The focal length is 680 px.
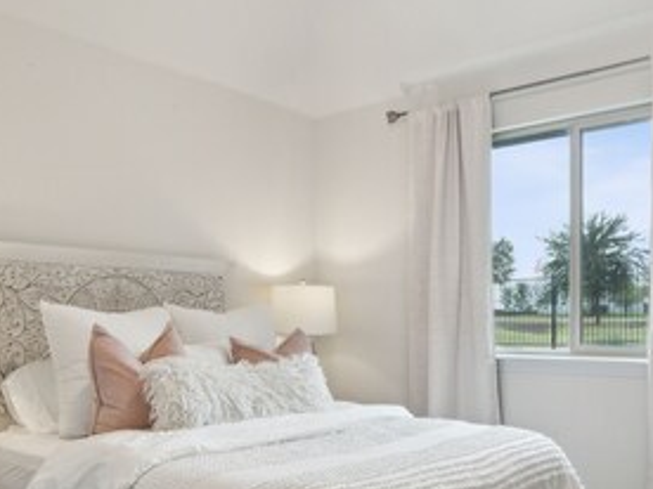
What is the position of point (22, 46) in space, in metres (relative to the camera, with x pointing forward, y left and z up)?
(3.25, 1.34, 0.86)

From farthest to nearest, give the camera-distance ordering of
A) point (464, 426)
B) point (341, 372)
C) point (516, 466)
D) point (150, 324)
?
point (341, 372) → point (150, 324) → point (464, 426) → point (516, 466)

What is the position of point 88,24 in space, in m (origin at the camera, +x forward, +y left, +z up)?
(3.42, 1.10, 1.01)

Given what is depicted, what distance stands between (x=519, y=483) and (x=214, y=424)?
1.12m

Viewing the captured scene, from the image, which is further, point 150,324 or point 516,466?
point 150,324

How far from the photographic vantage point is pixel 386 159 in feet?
13.8

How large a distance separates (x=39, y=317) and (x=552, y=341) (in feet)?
8.23

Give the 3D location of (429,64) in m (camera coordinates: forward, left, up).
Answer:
(3.91, -0.58, 0.98)

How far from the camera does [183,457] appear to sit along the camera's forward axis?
199 cm

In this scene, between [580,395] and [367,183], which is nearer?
[580,395]

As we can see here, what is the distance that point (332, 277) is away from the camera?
174 inches

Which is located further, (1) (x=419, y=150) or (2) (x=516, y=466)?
(1) (x=419, y=150)

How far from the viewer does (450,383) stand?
3.61m

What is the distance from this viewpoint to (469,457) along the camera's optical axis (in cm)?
199

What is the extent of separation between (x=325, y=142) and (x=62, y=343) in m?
2.34

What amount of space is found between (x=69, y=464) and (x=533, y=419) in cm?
227

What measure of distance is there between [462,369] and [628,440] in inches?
35.2

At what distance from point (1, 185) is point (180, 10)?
1.23 meters

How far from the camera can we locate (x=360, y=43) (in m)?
4.02

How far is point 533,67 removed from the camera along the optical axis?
3.61 metres

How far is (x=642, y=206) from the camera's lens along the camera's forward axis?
3.29 m

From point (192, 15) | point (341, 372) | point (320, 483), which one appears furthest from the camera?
point (341, 372)

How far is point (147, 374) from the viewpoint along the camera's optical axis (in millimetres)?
2559
